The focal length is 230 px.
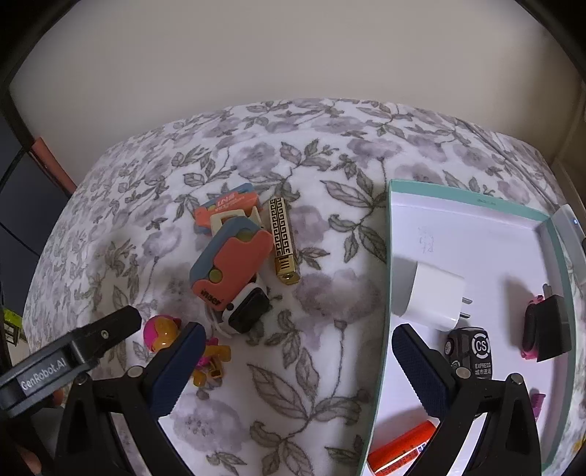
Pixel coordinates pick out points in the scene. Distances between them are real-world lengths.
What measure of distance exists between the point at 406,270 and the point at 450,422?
14.6 cm

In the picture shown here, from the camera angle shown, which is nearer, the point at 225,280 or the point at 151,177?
the point at 225,280

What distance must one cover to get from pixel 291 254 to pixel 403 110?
33.2 centimetres

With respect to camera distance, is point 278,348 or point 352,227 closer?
point 278,348

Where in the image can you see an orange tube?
[401, 448]

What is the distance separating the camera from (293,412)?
0.139m

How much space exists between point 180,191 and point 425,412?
0.369 meters

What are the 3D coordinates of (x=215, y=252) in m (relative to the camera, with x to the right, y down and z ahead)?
(-0.060, -0.004, 0.159)

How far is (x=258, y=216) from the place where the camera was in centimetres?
20.6

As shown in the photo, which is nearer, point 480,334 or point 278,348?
point 480,334

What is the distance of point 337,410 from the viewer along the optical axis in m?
0.136

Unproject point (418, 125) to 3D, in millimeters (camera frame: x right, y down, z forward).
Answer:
(189, -208, 269)

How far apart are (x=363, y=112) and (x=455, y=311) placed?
0.322 metres

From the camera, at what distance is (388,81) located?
0.280 metres

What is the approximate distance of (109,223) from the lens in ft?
0.944

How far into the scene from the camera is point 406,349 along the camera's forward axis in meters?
0.089

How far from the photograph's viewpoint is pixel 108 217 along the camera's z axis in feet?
0.981

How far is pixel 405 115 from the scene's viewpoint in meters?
0.283
